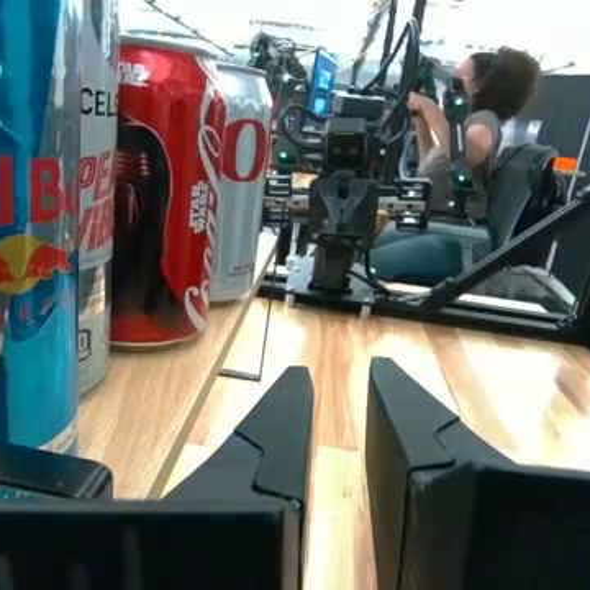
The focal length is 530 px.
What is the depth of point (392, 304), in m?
0.761
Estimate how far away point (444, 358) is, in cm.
64.1
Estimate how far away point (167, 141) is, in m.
0.203
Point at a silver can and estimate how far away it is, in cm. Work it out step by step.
Pixel: (246, 90)
Endpoints: (238, 296), (246, 67)
Size in the image = √((246 − 238)² + (296 − 67)²) = 229 px
True size ≈ 12.3 cm
Distance from the camera = focal length × true size / size in the image = 530 × 12.3 / 229 = 28.5 cm
